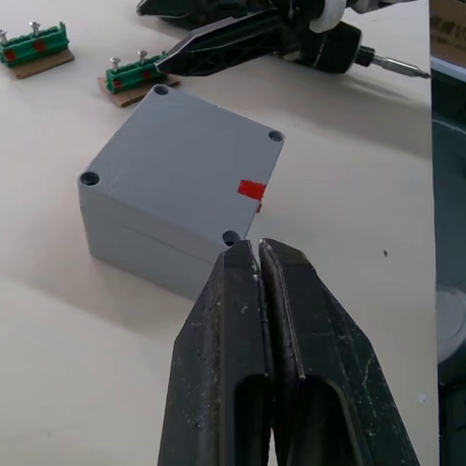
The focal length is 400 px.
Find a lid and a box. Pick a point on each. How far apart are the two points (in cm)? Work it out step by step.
Lid: at (180, 155), depth ≈ 17.9 cm
Box: at (159, 244), depth ≈ 17.2 cm
Offset in the image plane ≈ 4.0 cm
Depth offset = 17.9 − 17.2 = 0.7 cm
Distance = √(offset in the image plane² + depth offset²) = √(4.0² + 0.7²) = 4.1 cm
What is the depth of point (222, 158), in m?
0.183
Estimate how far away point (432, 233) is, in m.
0.260
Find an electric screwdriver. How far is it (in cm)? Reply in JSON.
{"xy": [380, 63], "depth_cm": 32.8}
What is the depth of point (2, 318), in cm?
17.9
